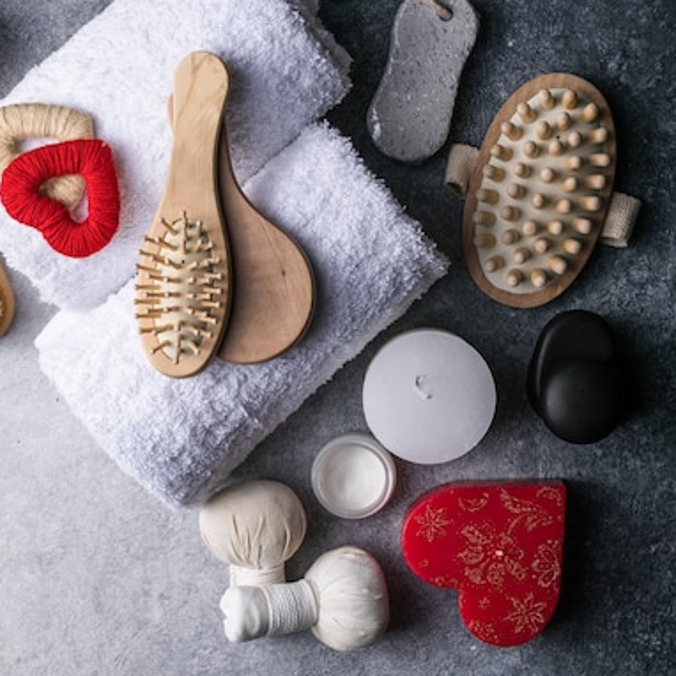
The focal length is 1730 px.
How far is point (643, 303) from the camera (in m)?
0.98
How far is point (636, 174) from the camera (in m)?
0.98
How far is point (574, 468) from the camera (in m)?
0.99
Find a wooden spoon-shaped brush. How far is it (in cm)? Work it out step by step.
Pixel: (188, 232)
Edges: (177, 374), (202, 52)
Size in the image = sqrt((202 - 177)**2 + (374 - 52)**2) = 323 px
Actual size ~ 16.7 cm
Depth = focal length * actual size / size in the image = 1730 * 16.7 / 323 = 89.4 cm
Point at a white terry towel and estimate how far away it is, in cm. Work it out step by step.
Pixel: (259, 393)
Edges: (103, 446), (397, 206)
Size in the image = sqrt((397 - 103)**2 + (446 - 206)**2) = 380 px
Actual size ~ 20.3 cm
Depth = focal length * actual size / size in the image = 1730 * 20.3 / 380 = 92.4 cm
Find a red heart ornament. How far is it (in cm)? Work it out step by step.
Pixel: (492, 553)
Edges: (439, 487), (547, 622)
Size in the image = sqrt((547 - 439)**2 + (622 - 487)**2) = 173 px
Actual size ~ 9.6 cm
Depth = focal length * actual size / size in the image = 1730 * 9.6 / 173 = 96.0 cm
